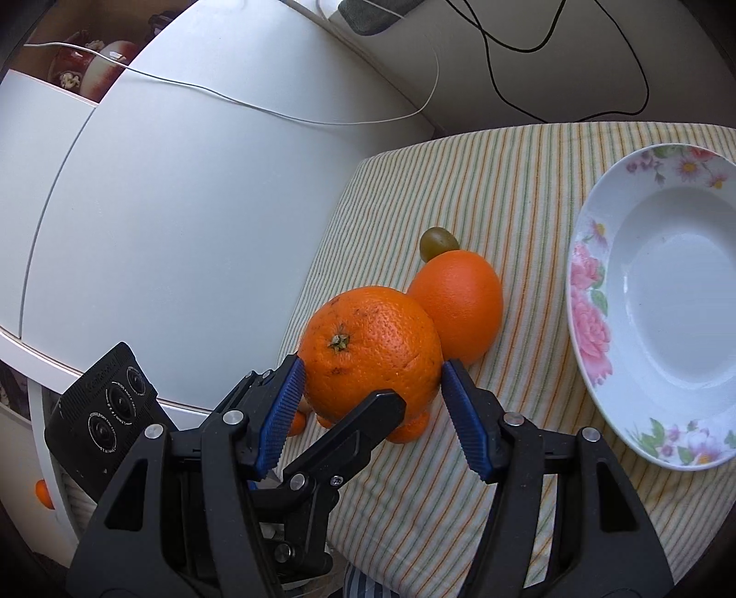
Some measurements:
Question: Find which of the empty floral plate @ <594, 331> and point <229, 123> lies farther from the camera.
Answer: point <229, 123>

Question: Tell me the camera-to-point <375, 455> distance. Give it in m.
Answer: approx. 0.198 metres

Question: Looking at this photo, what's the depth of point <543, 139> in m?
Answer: approx. 0.182 metres

